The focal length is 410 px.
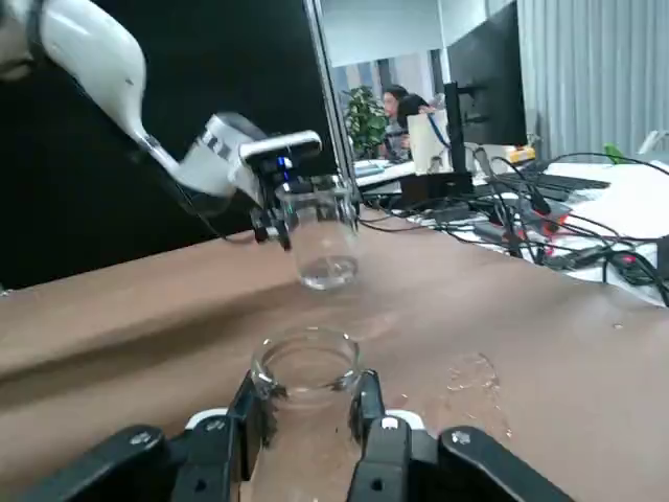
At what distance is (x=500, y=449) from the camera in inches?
3.93

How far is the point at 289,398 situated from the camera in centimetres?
12.9

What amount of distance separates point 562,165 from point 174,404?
131.1 cm

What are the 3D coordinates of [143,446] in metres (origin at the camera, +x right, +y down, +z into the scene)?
(-0.048, 0.049, 0.101)

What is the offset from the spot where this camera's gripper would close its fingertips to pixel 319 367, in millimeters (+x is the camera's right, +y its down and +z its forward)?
(2, -9, 4)

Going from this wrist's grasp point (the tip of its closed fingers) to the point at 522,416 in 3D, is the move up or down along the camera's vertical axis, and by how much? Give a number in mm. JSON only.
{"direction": "down", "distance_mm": 78}

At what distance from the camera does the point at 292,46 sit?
4.197 ft

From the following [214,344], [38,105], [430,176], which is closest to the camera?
[214,344]

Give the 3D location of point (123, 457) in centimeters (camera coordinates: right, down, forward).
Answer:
(-5.1, 4.9, 9.7)

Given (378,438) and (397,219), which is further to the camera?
(397,219)

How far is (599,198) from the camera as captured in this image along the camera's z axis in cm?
82.7

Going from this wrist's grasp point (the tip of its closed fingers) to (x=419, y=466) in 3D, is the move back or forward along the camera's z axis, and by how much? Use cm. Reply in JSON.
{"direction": "back", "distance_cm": 5.9}

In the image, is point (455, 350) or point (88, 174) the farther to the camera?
point (88, 174)

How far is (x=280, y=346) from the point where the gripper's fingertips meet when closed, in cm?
2.2

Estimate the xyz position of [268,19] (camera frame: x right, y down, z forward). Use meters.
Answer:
(-0.208, -0.718, 1.237)

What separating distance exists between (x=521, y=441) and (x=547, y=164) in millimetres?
1275

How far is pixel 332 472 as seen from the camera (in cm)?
13.9

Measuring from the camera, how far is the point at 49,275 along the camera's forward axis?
1.246 meters

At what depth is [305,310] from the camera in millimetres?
625

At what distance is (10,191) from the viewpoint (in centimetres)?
117.0

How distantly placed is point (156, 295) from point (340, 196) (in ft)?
1.821

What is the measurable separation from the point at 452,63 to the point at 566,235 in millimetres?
818

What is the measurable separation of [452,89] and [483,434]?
1229 mm

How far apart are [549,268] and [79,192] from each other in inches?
49.89

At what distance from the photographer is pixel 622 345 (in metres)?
0.385

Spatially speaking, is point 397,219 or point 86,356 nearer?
point 86,356

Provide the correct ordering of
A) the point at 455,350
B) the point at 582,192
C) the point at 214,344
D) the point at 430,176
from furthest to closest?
the point at 430,176, the point at 582,192, the point at 214,344, the point at 455,350
